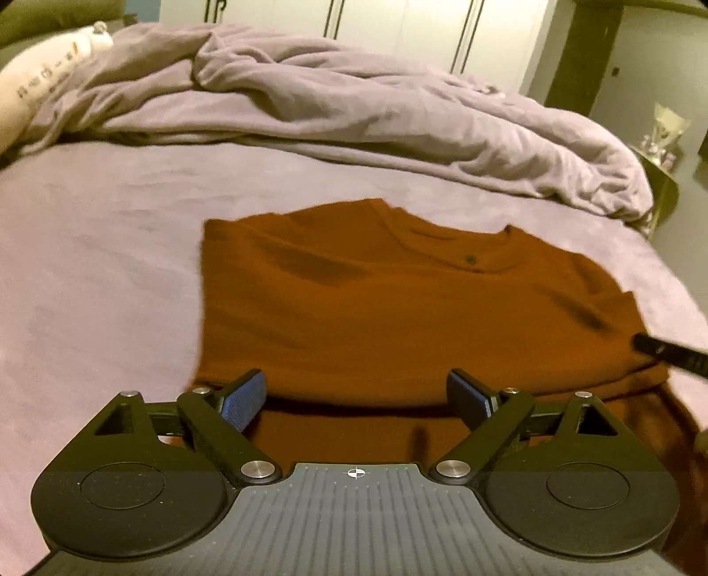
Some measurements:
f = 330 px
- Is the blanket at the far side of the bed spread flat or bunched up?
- Bunched up
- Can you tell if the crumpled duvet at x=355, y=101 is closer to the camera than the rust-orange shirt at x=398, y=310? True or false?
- False
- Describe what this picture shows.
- A gripper reaches toward a rust-brown garment laid on a bed, with a bunched-up blanket and white cabinet doors behind it.
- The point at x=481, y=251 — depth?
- It's about 0.328 m away.
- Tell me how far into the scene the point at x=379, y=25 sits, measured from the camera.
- The depth is 1.468 m.
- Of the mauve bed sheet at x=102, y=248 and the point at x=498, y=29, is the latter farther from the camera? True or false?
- True
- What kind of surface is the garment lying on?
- It is lying on a bed with a pale pinkish-mauve cover.
